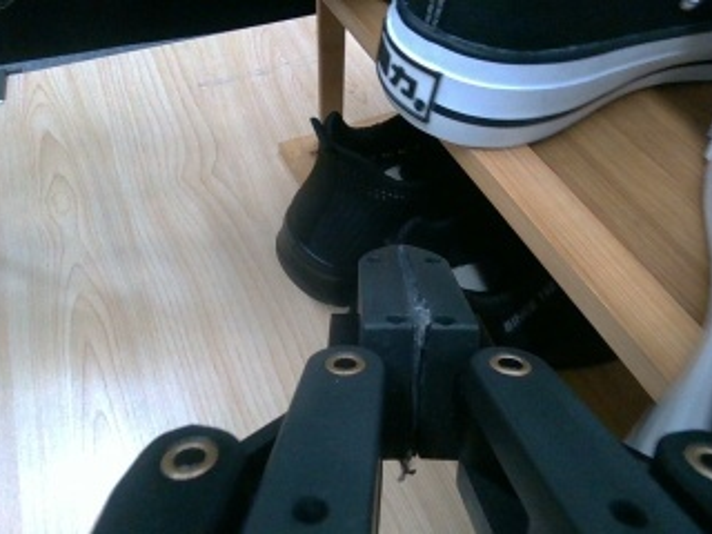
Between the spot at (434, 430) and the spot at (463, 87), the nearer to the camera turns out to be the spot at (434, 430).
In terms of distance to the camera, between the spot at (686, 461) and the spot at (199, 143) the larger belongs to the spot at (199, 143).
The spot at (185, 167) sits 0.406m from the camera.
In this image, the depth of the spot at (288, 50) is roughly 0.505m.
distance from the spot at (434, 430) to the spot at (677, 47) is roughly 0.155m
